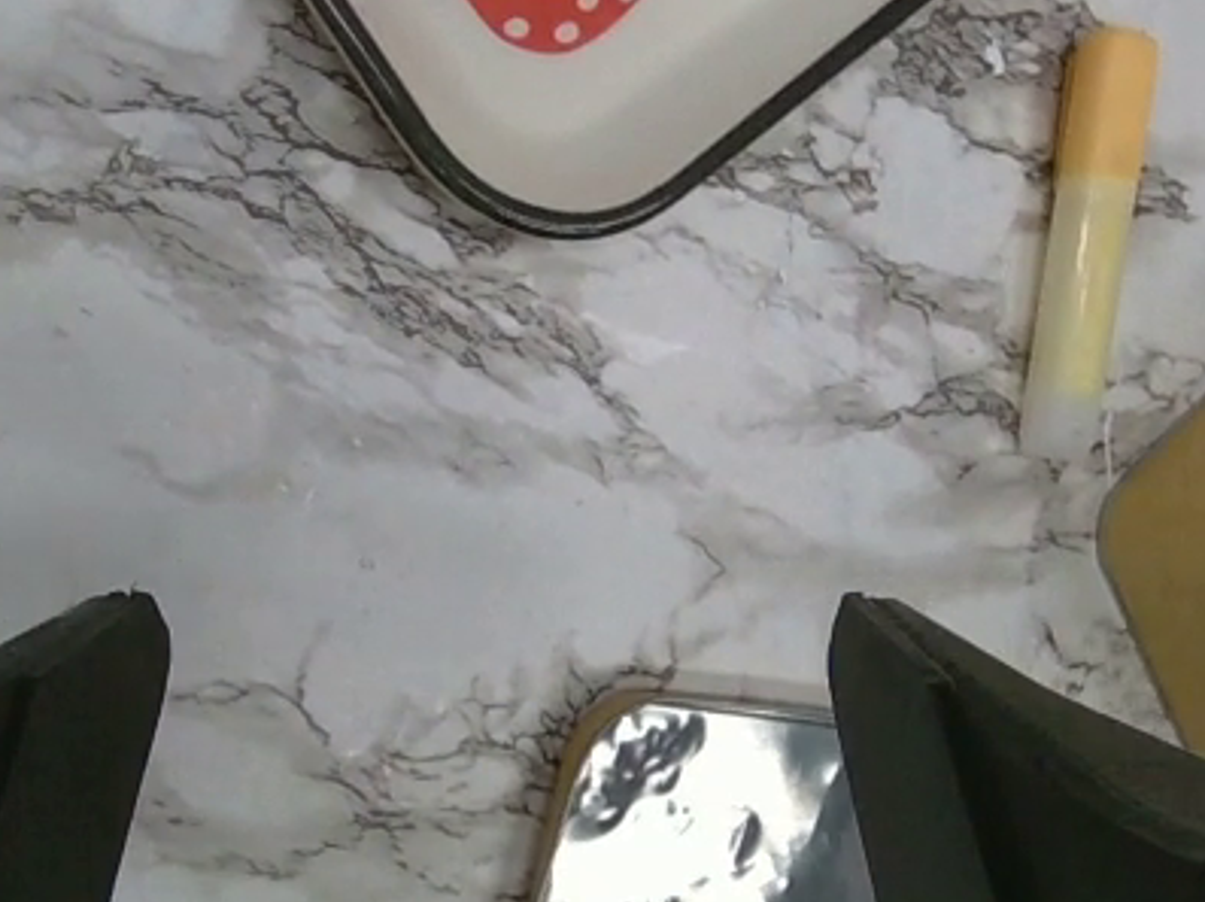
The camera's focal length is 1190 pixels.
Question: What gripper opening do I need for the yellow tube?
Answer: 20 millimeters.

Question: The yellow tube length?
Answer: 117 millimeters.

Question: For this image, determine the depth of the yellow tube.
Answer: 318 millimeters.

